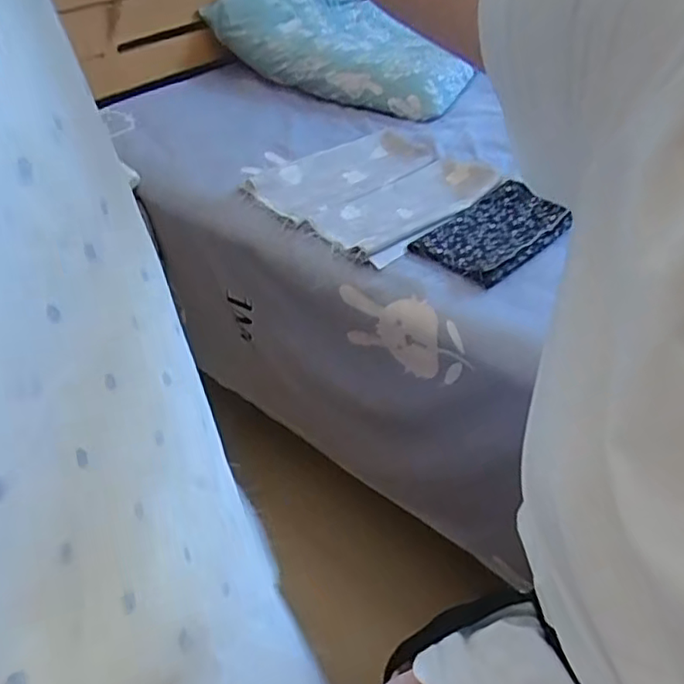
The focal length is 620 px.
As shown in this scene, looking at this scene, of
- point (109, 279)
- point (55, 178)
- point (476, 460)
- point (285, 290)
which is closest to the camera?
point (55, 178)

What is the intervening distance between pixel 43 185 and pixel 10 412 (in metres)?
0.111

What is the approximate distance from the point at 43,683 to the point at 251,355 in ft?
2.076

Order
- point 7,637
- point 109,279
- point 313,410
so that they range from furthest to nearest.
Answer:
point 313,410 > point 109,279 > point 7,637

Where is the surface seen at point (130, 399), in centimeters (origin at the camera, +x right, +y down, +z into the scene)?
(-10.7, 2.9, 31.1)

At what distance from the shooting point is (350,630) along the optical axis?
78.8 centimetres

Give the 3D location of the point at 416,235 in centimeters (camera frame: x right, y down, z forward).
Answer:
(8.4, -12.0, 69.4)

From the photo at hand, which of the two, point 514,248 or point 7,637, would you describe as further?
point 514,248

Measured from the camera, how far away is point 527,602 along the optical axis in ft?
1.381

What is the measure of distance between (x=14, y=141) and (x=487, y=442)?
0.503 metres

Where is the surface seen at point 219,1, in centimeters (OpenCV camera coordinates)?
(-20.2, -55.9, 101.5)

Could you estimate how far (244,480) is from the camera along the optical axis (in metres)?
0.820

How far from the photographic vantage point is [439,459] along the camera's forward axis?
69.0 centimetres

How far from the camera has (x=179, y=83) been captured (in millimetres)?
989

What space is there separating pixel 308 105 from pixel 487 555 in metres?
0.708

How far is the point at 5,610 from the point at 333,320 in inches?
20.52

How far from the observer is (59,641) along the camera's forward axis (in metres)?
0.217

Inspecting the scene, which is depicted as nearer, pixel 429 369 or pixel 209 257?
pixel 429 369

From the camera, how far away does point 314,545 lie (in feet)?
2.691

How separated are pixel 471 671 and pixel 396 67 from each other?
0.859 meters

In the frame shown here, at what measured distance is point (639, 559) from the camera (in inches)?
9.09

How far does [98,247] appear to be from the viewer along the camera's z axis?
0.306 meters

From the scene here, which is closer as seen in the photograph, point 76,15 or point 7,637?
point 7,637
